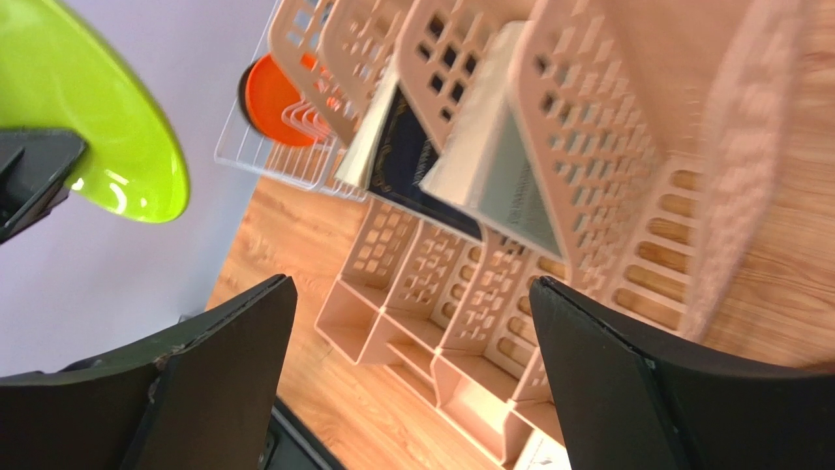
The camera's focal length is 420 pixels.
(1) Looking at this frame, how far are the fingertips from the lime green plate seen at <70, 87> in centimetres?
Solution: 22.0
